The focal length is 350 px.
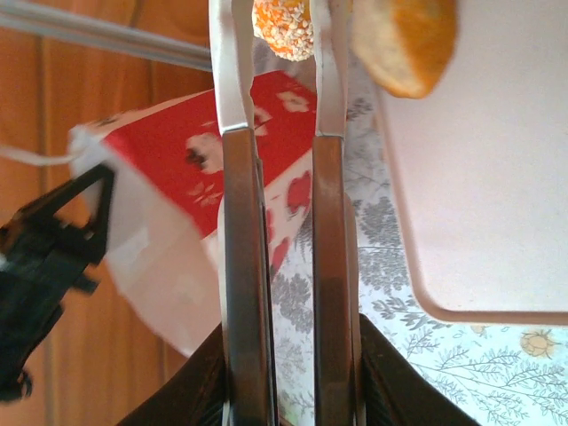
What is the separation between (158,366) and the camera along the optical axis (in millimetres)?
750

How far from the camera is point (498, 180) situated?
0.281 m

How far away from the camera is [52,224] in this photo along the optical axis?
272 mm

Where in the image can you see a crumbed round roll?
(282, 25)

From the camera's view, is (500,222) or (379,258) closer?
(500,222)

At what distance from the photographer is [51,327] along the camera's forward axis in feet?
0.957

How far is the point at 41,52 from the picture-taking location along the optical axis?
0.660 metres

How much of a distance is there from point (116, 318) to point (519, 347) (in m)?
0.696

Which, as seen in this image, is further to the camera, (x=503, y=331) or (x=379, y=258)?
(x=379, y=258)

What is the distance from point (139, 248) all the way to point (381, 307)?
0.886 feet

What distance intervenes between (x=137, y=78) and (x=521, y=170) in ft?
2.486

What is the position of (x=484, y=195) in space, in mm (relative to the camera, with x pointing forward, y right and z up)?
(291, 169, 17)

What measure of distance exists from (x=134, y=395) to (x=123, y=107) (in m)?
0.611

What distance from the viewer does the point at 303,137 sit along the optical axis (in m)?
0.360

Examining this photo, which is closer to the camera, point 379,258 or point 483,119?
point 483,119

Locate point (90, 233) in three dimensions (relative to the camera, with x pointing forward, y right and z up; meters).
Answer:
(0.297, -0.168, -0.015)

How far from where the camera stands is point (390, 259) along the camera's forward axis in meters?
0.380

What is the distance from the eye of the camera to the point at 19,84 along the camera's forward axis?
0.639m
